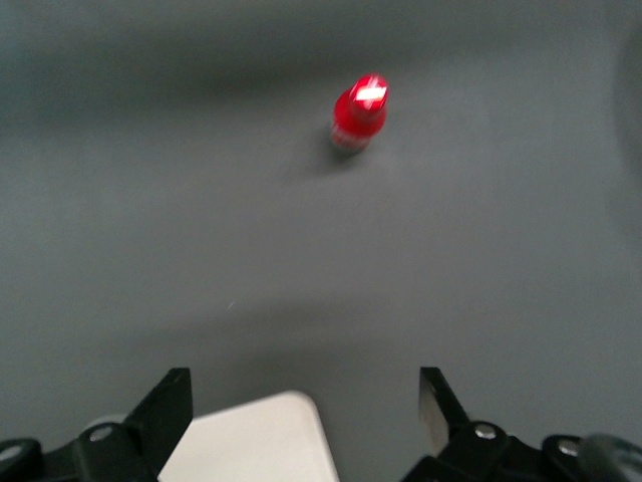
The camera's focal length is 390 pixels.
Relative to the camera, is the surface at (526, 75) nearer than the surface at (439, 444)?
1) Yes
2) No
2

How far back from the lens is the surface at (534, 305)?
1) 238 centimeters
2) 51 centimeters
3) 23 centimeters
4) 110 centimeters
2

Any idea how far the surface at (126, 94) is from the surface at (526, 75)?
1) 48 centimeters
2) 26 centimeters
1

Which has more distance from the camera: the surface at (126, 94) or the surface at (599, 419)?
1) the surface at (126, 94)
2) the surface at (599, 419)
2

